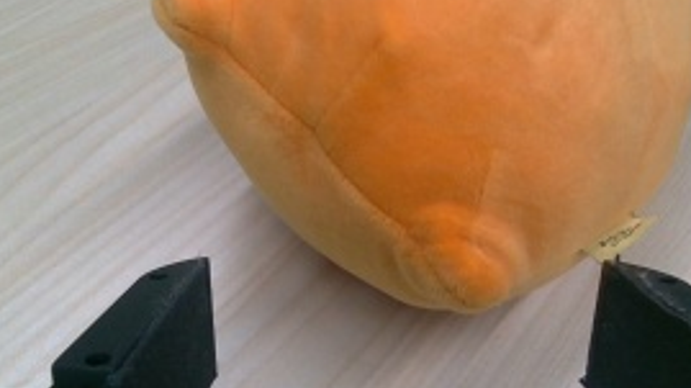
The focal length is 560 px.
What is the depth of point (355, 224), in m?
0.129
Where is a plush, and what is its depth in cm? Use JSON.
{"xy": [440, 114], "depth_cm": 11.6}
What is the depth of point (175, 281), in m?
0.090
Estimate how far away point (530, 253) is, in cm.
12.6
